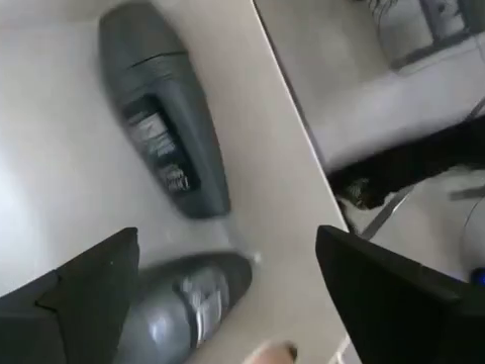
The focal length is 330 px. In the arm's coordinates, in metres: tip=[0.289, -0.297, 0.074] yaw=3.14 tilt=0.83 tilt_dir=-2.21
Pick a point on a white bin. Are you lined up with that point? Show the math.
White bin: pixel (5, 163)
Where the gripper would land, going straight down: (140, 250)
Offset right in the picture ≈ -0.067 m
Offset up in the picture ≈ 0.036 m
Picture right, in the arm's axes = (cos(yaw), sin(yaw)) = (cos(3.14), sin(3.14)) = (-1.000, 0.002)
Picture up, in the arm's axes = (-sin(yaw), cos(yaw)) = (-0.002, -1.000)
Move = offset right × picture right + offset up × picture up = -0.067 × (-1.000, 0.002) + 0.036 × (-0.002, -1.000) = (0.067, -0.036) m
Goal = tip + move = (0.289, -0.297) + (0.067, -0.036) = (0.356, -0.333) m
Length of the move = √(0.067² + (-0.036)²) = 0.076 m
Lined up (within 0.02 m)? 0.076 ≥ 0.02, so no
